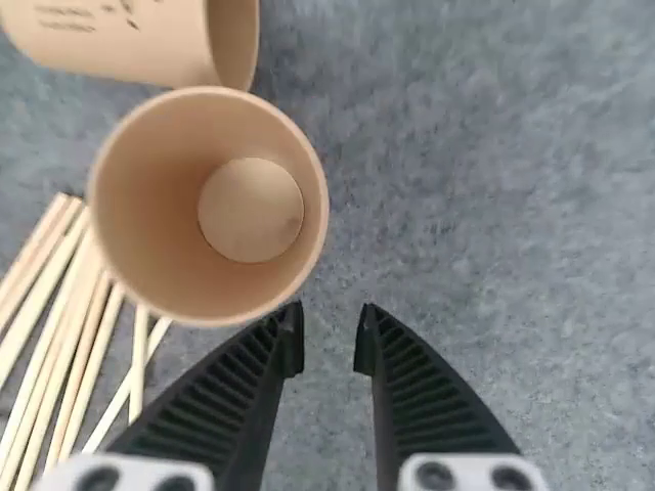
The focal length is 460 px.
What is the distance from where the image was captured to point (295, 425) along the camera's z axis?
23.9 cm

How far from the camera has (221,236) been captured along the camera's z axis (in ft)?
0.75

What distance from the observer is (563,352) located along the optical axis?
0.24 metres

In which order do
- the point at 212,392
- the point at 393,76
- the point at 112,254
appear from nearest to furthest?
1. the point at 212,392
2. the point at 112,254
3. the point at 393,76

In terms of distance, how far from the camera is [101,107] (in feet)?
0.73

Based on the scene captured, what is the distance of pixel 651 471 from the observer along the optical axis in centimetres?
24.4

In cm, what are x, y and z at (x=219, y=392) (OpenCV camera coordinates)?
(-2.2, 3.1, 9.7)

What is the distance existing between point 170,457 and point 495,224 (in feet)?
0.64

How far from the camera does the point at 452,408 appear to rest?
0.301 feet

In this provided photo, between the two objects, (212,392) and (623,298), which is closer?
(212,392)

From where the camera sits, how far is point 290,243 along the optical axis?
22.8cm

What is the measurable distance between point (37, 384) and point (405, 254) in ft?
0.64

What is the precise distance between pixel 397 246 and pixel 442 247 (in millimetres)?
22

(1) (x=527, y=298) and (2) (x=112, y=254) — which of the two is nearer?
(2) (x=112, y=254)

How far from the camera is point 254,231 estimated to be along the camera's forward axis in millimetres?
228

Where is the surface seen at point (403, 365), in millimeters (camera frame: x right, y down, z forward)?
(18, 28, 105)

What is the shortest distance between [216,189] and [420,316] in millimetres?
119

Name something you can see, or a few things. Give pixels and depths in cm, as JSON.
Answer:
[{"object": "upright cup", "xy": [211, 205], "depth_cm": 22.7}]
